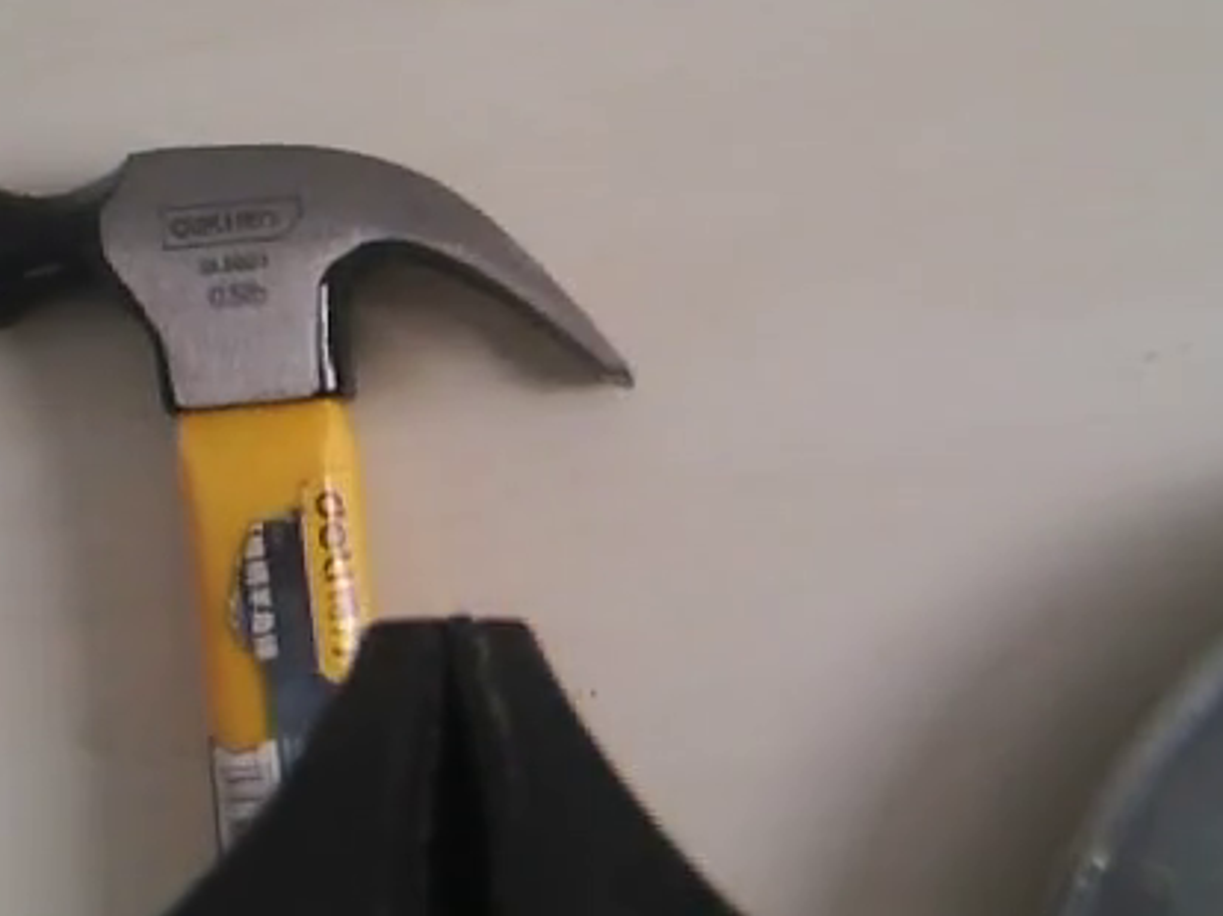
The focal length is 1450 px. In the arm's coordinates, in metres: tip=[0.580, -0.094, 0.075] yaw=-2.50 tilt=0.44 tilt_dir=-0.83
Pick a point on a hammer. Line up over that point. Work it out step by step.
Hammer: pixel (234, 243)
Where the gripper would land: (486, 605)
Gap right in the image ≈ -0.034 m
Gap up in the image ≈ 0.052 m
Image right, in the arm's axes = (cos(yaw), sin(yaw)) = (cos(-2.50), sin(-2.50)) = (-0.801, -0.598)
Image up, in the arm's axes = (-sin(yaw), cos(yaw)) = (0.598, -0.801)
Move = gap right * image right + gap up * image up = -0.034 * (-0.801, -0.598) + 0.052 * (0.598, -0.801) = (0.058, -0.021) m
Target = tip + move = (0.580, -0.094) + (0.058, -0.021) = (0.638, -0.115) m
Distance to move = sqrt(0.058^2 + (-0.021)^2) = 0.062 m
Lined up before the move (within 0.02 m)? 0.062 >= 0.02, so no
